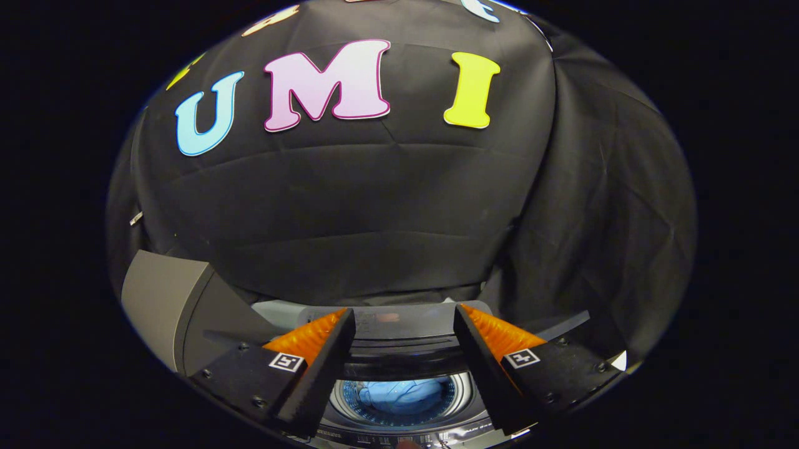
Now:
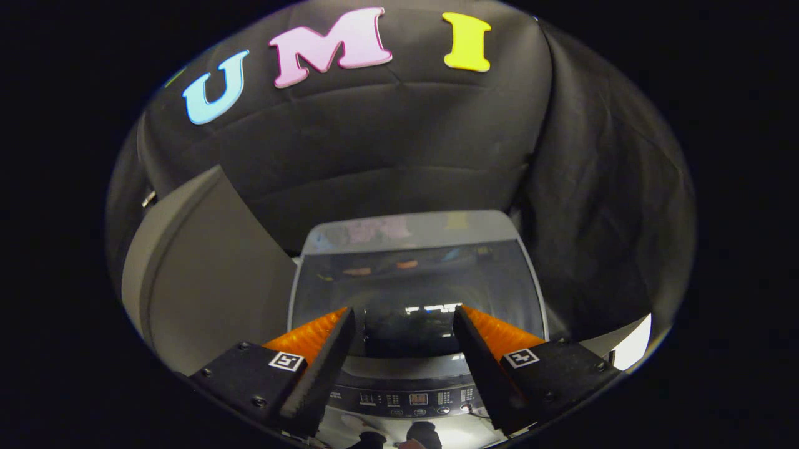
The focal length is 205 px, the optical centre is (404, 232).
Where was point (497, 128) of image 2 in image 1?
[486, 192]
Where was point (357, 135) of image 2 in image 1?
[345, 197]
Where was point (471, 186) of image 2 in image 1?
[455, 249]
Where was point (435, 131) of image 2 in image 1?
[424, 198]
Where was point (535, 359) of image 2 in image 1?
on the gripper
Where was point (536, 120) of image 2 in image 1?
[527, 181]
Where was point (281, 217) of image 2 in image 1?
[264, 266]
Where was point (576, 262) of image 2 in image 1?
[554, 319]
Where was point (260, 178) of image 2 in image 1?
[245, 226]
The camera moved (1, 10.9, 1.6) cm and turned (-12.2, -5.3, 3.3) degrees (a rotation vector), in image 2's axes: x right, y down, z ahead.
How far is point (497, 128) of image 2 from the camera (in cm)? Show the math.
Same point in image 1: (486, 192)
Lens distortion: too large to triangulate
Depth ≈ 58.7 cm
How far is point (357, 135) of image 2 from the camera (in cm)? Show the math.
Same point in image 1: (345, 197)
Lens distortion: too large to triangulate
Depth ≈ 56.0 cm
